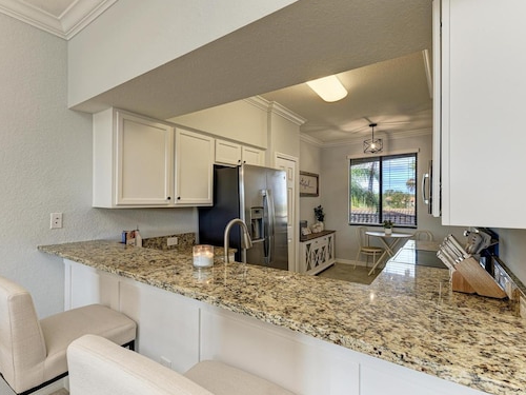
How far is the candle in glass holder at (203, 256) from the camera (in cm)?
138.4
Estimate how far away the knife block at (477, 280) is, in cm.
120.7
